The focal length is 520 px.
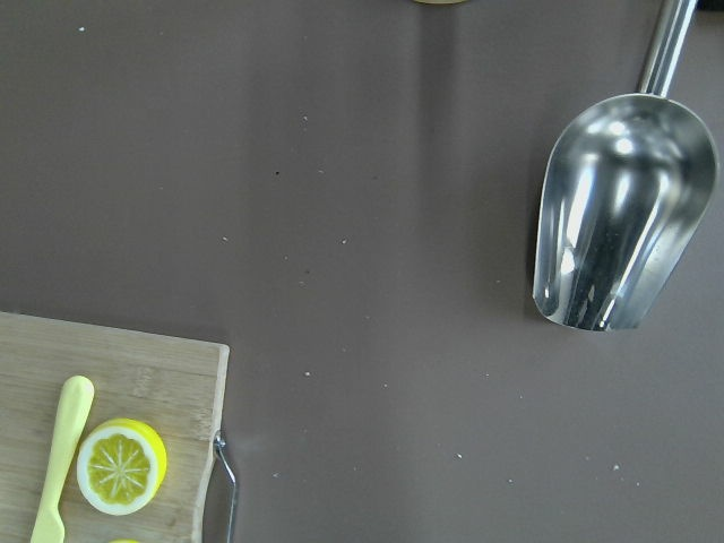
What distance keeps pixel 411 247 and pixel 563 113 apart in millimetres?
137

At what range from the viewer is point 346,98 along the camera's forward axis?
1.211 feet

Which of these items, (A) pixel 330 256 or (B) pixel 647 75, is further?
(A) pixel 330 256

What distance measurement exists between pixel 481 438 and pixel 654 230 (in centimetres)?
17.4

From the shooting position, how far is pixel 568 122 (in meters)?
0.35

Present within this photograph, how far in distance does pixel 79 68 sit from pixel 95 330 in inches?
7.66

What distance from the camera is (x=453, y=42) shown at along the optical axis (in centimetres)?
36.3

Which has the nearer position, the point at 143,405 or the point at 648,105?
the point at 648,105

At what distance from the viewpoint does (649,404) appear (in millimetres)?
347

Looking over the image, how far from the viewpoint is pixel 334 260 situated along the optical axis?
1.206 feet

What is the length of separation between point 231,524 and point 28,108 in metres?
0.34

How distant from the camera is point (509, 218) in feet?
1.17

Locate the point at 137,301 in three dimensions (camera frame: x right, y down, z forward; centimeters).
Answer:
(-16.4, 2.3, 37.9)

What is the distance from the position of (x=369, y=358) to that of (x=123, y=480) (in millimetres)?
181

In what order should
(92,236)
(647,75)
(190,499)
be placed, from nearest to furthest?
1. (647,75)
2. (190,499)
3. (92,236)

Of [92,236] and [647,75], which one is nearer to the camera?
[647,75]

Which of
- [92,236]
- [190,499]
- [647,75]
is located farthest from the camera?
[92,236]

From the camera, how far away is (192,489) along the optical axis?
357 millimetres

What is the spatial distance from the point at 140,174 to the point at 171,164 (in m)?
0.02

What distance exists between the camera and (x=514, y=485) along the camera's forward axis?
1.159ft

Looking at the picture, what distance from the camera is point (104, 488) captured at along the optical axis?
0.35 meters

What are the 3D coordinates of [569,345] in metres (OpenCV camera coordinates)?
(0.139, 0.051, 0.352)

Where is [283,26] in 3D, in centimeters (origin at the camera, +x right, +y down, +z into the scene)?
(-5.7, -17.4, 37.4)
